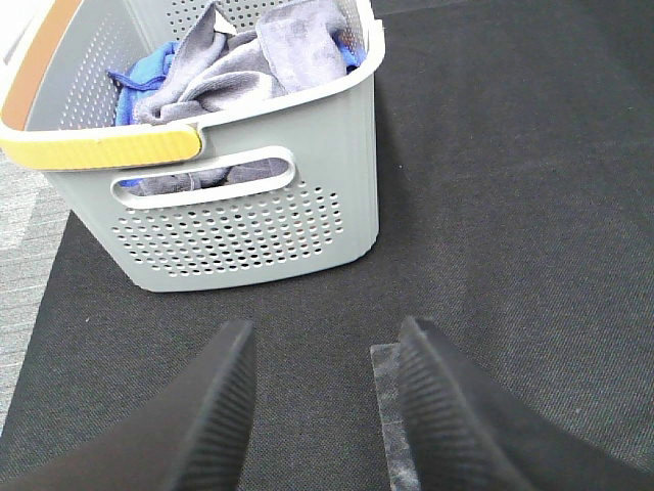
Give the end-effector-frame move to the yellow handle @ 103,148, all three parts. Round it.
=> left: 12 centimeters; up: 1 centimeter; forward: 19 centimeters
